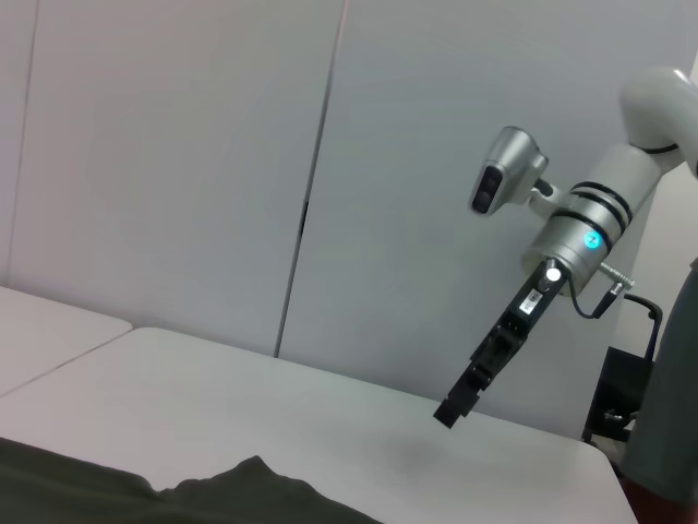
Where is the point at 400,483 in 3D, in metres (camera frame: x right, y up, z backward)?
(0.052, -0.193, -0.591)

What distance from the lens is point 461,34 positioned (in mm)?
734

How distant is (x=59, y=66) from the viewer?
31.95 inches

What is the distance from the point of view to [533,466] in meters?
0.68

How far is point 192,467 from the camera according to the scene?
0.55m

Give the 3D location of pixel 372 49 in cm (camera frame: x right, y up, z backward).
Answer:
(3.4, 24.3, -75.1)

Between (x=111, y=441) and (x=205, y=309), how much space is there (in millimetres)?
294

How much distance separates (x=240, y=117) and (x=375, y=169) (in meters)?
0.17

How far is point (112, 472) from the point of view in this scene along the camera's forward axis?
19.98 inches

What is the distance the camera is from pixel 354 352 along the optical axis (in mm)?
821

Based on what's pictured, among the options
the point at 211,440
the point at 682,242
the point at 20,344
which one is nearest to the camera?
the point at 211,440

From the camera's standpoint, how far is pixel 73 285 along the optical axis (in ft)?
2.86

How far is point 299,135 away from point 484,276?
27.4cm

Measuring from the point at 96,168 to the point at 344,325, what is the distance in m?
0.36

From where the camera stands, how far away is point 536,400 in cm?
79.9

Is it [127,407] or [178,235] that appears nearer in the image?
[127,407]

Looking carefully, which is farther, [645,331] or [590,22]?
[645,331]

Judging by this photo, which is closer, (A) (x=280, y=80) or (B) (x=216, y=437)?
(B) (x=216, y=437)

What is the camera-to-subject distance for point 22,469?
0.49 meters

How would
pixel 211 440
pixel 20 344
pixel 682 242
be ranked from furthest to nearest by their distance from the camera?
1. pixel 682 242
2. pixel 20 344
3. pixel 211 440

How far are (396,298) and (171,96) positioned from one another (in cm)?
36.1

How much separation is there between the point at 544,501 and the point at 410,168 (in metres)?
0.38

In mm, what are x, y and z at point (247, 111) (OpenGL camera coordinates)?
(-112, 181, -785)
